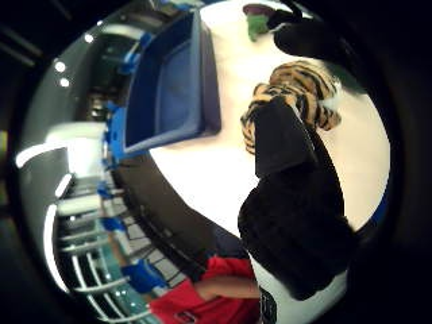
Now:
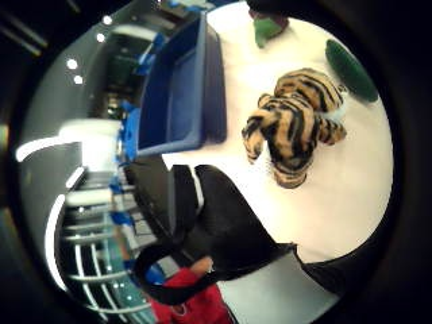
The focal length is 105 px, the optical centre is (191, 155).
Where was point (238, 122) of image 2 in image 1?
[231, 112]
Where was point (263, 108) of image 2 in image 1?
[265, 93]
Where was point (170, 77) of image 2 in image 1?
[158, 72]
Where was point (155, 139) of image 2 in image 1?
[144, 134]
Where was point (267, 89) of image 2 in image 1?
[263, 79]
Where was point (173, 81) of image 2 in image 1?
[161, 76]
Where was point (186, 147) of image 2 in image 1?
[183, 137]
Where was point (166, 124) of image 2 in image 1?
[155, 120]
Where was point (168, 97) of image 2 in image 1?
[156, 92]
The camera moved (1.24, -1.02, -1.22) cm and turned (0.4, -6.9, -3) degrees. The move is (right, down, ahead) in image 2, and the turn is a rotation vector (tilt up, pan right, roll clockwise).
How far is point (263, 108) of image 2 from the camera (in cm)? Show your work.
In image 1: (265, 93)
Lens distortion: too large to triangulate
Depth ≈ 7.7 cm
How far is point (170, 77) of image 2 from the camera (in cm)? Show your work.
In image 1: (158, 72)
Lens distortion: too large to triangulate
Depth ≈ 31.1 cm
